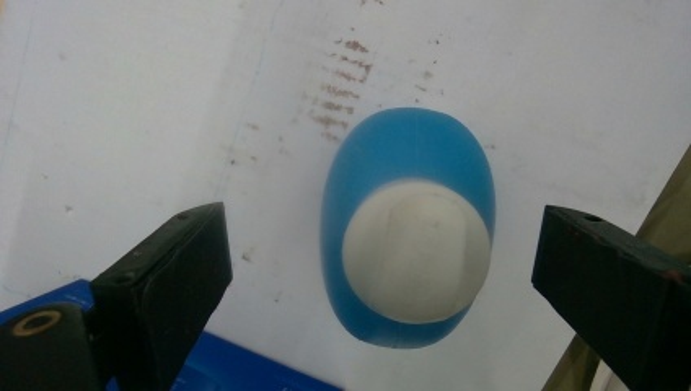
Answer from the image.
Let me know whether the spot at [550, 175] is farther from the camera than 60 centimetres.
No
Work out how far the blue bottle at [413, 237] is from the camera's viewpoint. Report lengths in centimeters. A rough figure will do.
Roughly 7 centimetres
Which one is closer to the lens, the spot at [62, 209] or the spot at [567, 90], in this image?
The spot at [567, 90]
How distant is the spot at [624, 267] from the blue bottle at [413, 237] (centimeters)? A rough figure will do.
Roughly 4 centimetres
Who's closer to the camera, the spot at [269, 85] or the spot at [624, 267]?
The spot at [624, 267]
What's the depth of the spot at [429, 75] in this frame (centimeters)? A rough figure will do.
Roughly 24 centimetres
